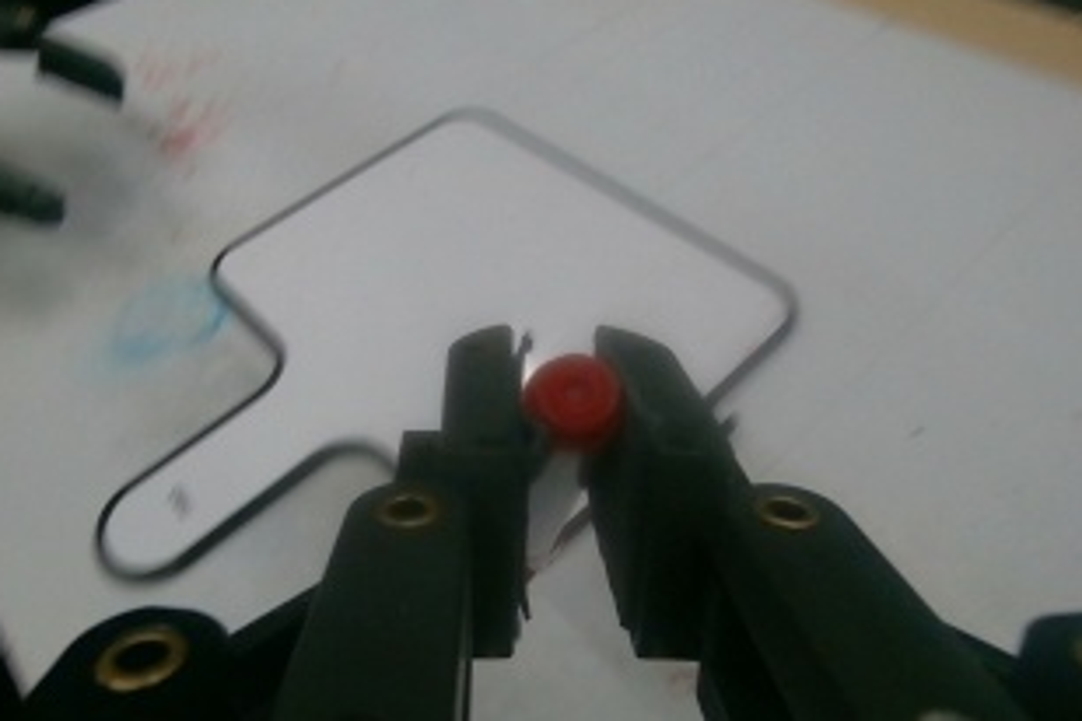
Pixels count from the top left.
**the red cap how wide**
0.012 metres

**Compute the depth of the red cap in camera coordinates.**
0.090 metres

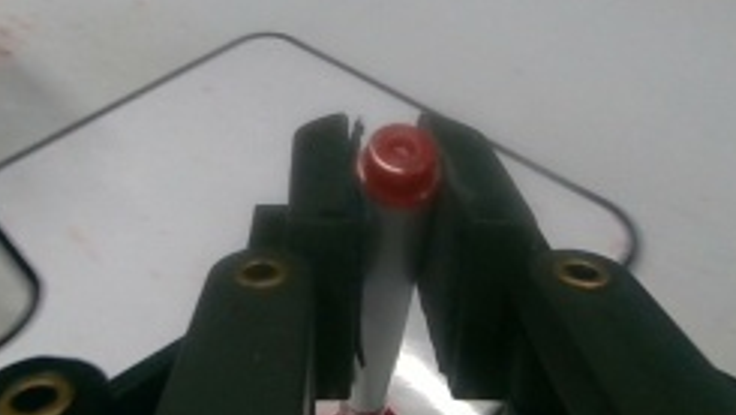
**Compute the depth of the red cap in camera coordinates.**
0.087 metres

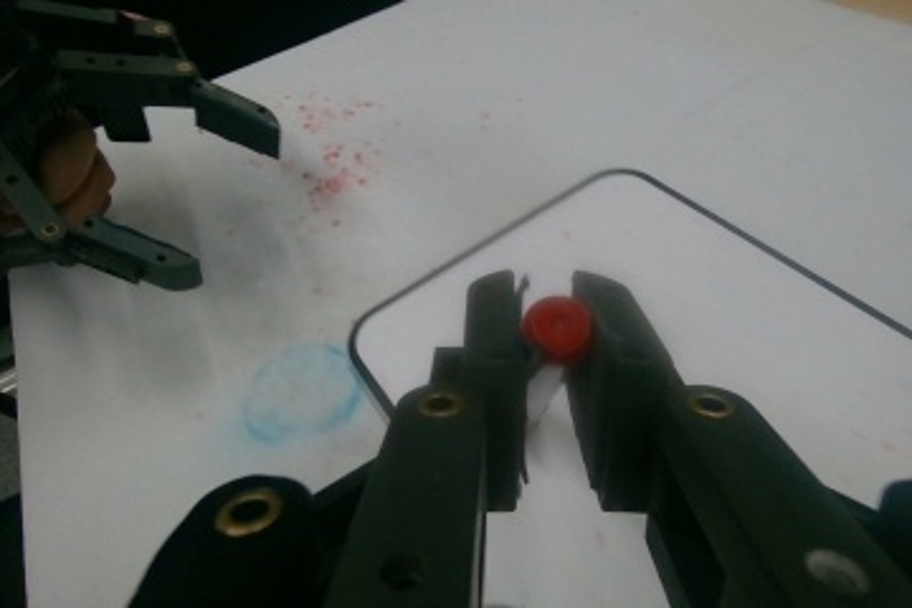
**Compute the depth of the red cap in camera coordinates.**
0.090 metres

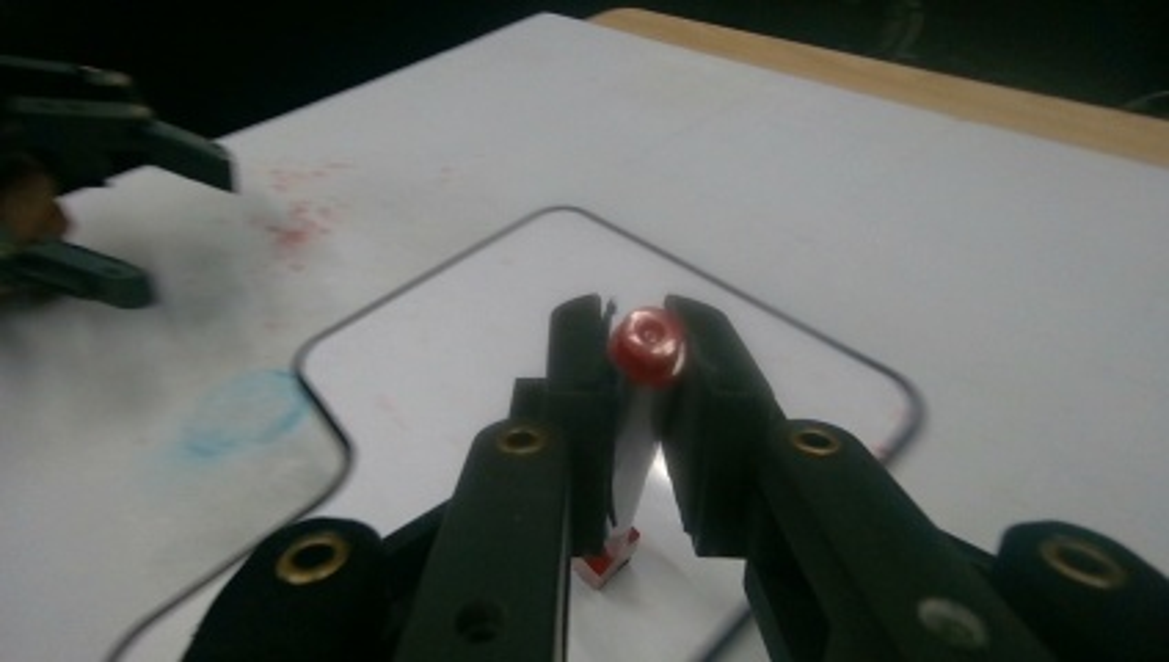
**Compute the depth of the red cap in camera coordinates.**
0.088 metres

